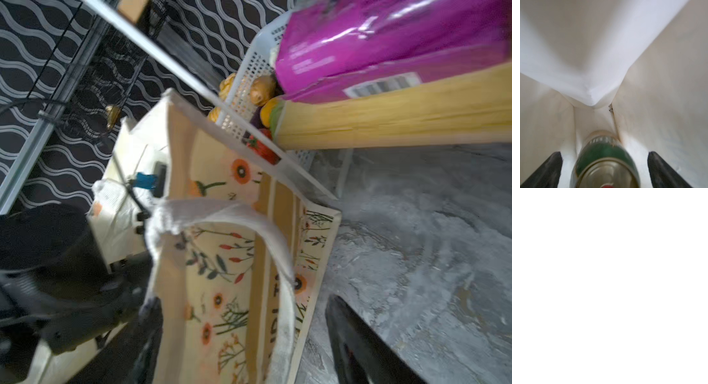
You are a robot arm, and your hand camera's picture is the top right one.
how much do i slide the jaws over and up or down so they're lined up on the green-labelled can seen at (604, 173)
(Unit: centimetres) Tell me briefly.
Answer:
0.0 centimeters right and 1.0 centimeters down, then it's aligned.
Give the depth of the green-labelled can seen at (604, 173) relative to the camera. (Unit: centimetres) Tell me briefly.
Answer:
Maybe 9.5 centimeters.
